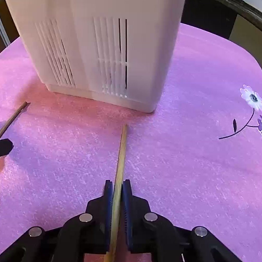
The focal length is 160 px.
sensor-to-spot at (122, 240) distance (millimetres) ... 103
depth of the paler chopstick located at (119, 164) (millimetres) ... 134
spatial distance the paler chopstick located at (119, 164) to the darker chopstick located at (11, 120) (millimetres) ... 137
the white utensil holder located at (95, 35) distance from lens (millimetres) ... 98
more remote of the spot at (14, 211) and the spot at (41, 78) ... spot at (41, 78)
